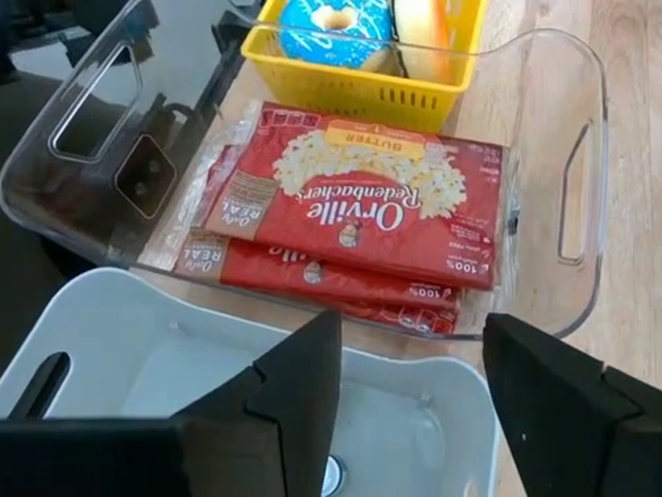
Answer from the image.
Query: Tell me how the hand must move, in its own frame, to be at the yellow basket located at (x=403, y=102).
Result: Right: 13 mm, then up: 43 mm, then forward: 218 mm.
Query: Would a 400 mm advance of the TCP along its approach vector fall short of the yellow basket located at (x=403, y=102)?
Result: No.
